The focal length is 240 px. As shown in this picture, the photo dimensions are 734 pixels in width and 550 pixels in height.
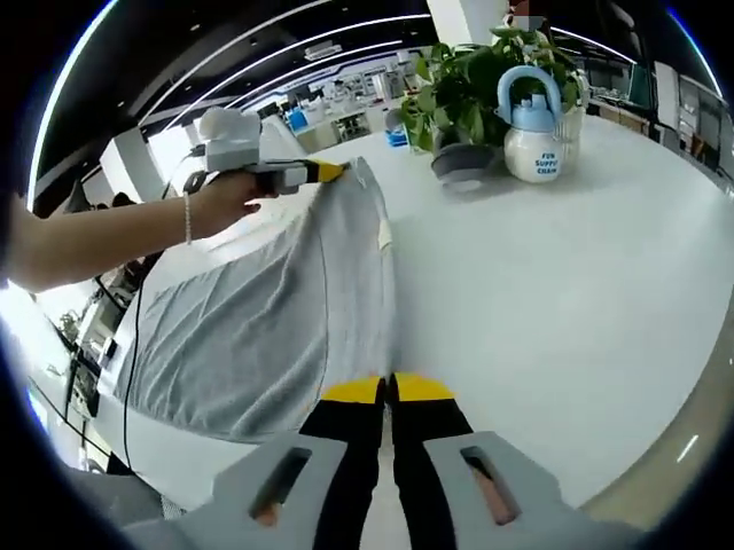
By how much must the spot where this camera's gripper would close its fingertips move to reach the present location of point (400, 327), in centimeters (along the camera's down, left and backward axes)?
(0.1, -0.9, -10.0)

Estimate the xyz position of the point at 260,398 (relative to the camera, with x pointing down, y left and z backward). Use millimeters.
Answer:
(130, 120, -198)

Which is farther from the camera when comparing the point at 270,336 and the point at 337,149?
the point at 337,149

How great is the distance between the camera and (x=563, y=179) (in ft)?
1.129

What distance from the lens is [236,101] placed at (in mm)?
4612

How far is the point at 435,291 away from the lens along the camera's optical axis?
0.818ft

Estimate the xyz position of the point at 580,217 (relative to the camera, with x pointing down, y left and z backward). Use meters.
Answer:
(-0.076, -0.298, -0.263)

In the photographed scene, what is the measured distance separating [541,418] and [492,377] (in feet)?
0.188

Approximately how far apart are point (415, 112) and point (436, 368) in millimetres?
526

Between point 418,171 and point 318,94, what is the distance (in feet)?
20.607

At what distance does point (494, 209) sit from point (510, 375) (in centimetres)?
24.8

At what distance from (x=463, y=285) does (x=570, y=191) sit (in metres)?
0.296

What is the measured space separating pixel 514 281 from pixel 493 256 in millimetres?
45

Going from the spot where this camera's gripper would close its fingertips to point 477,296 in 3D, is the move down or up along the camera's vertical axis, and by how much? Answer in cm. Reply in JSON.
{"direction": "up", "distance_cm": 2.8}

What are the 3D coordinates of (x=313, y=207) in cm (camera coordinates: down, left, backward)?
(-8.9, 9.7, -34.0)

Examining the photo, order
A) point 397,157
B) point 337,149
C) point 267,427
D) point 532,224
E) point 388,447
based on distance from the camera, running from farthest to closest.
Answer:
point 337,149
point 397,157
point 532,224
point 267,427
point 388,447

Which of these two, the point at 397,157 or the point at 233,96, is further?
the point at 233,96

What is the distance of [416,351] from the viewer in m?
0.205

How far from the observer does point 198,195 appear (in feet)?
0.657

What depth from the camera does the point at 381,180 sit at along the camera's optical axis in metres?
0.504

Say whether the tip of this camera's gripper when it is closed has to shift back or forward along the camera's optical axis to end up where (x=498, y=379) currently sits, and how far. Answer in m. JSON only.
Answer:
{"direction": "forward", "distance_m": 0.036}

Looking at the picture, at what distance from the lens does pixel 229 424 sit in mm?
181

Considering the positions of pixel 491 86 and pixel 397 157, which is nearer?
pixel 491 86

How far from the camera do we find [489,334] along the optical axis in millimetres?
197

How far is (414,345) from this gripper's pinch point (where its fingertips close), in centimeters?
8.6

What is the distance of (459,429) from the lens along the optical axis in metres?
0.065

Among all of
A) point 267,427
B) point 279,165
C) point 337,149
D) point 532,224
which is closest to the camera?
point 267,427
